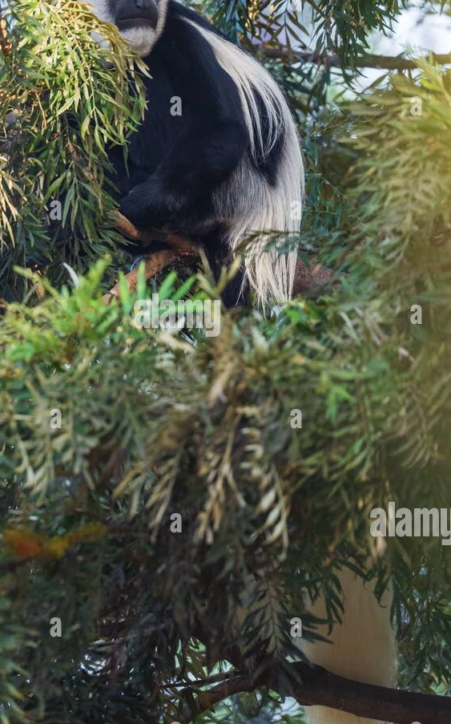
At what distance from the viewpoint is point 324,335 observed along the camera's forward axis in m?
1.16

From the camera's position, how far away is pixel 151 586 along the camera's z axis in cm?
126

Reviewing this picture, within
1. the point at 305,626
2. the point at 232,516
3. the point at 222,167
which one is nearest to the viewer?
the point at 232,516

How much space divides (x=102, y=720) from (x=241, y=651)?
207 millimetres

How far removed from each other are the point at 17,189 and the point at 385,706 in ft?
3.08

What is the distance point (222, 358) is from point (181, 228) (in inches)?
43.3

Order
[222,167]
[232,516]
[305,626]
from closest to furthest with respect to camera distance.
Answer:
[232,516]
[305,626]
[222,167]

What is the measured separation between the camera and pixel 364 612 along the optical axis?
1.81 metres

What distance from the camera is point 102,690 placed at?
1395 millimetres

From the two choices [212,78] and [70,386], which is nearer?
[70,386]

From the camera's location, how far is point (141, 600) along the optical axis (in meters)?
1.32

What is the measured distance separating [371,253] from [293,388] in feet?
0.55

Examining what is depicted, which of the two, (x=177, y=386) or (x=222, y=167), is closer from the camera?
(x=177, y=386)

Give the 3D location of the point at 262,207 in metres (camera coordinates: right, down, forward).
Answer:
(0.08, -0.33, 2.33)

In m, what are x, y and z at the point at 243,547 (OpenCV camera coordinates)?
(0.02, 0.20, 1.16)

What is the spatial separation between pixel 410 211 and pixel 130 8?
1.23 meters

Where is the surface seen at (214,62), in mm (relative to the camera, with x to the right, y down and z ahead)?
(-23, -605, 2184)

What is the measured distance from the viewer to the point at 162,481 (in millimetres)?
1050

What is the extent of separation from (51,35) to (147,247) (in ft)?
2.11

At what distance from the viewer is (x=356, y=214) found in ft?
4.40

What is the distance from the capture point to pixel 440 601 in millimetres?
1881

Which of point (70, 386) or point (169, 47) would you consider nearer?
point (70, 386)

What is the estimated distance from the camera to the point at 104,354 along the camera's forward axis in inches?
43.8
